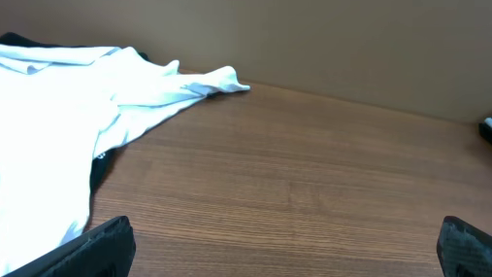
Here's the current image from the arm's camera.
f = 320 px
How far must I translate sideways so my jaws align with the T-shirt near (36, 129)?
27.3 cm to the left
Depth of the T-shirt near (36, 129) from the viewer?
33.7 cm
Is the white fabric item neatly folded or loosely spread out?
Loosely spread out, with some creases
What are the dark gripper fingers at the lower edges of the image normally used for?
Grasping and holding objects
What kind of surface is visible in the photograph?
It is a brown surface with a wood-grain appearance.
